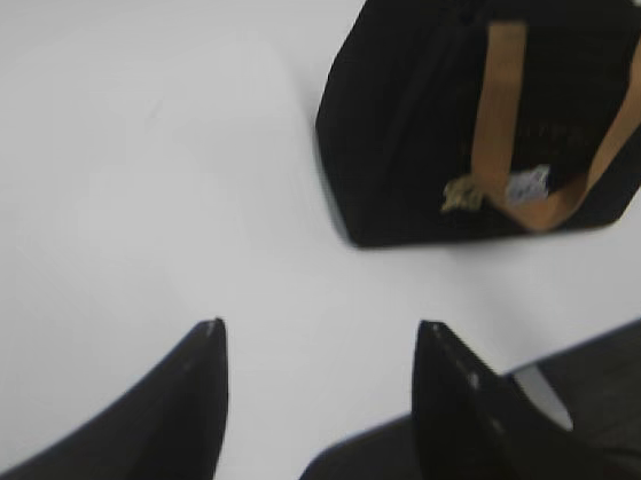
Is the surface at x=216, y=414 located more distant from the camera compared to the surface at x=595, y=325? Return a boolean. false
Please compare the surface at x=416, y=265 and the surface at x=378, y=475 and say which is nearer to the camera. Reply in plain English. The surface at x=378, y=475 is closer.
Which one's nearer, the surface at x=259, y=457 or the surface at x=603, y=329? Reply in plain English. The surface at x=259, y=457, it seems.
Please tell me the depth of the surface at x=276, y=166 as seen from the camera. (in cm) Reply in plain English. About 48.5 cm.
What is the Euclidean distance between the surface at x=378, y=475 and the surface at x=216, y=414, in cm? Reply in plain English. 26.6 cm
How far apart are the surface at x=276, y=166 and the surface at x=603, y=329 in real space, point to point, in cm? Reply in plain English. Close to 28.4 cm.
